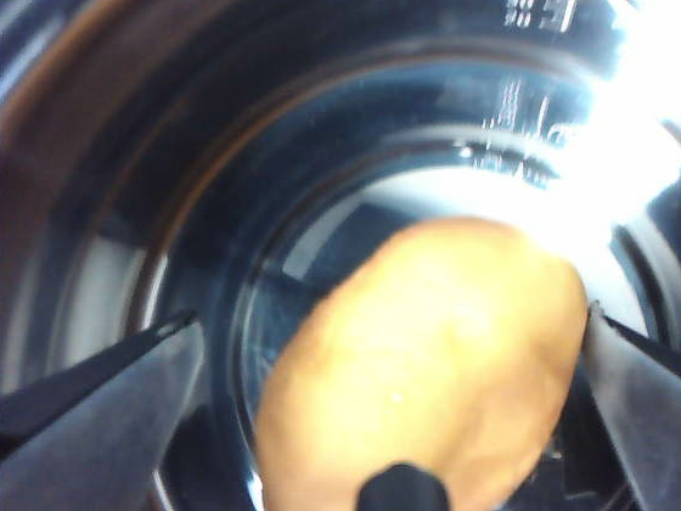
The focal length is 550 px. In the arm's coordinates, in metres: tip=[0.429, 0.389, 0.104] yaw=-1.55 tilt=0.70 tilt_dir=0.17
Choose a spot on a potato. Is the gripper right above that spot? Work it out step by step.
Potato: pixel (421, 358)
Spot straight below the gripper: (393, 323)
Error right in the image: about 0.009 m
Error up in the image: about -0.010 m
Image right, in the arm's axes = (cos(yaw), sin(yaw)) = (cos(-1.55), sin(-1.55)) = (0.021, -1.000)
Image up, in the arm's axes = (-sin(yaw), cos(yaw)) = (1.000, 0.021)
Move = error right * image right + error up * image up = 0.009 * (0.021, -1.000) + (-0.010) * (1.000, 0.021) = (-0.010, -0.009) m
New position = tip + move = (0.429, 0.389) + (-0.010, -0.009) = (0.419, 0.380) m
Length of the move = sqrt((-0.010)^2 + (-0.009)^2) = 0.013 m
Lined up (within 0.02 m)? 0.013 < 0.02, so yes
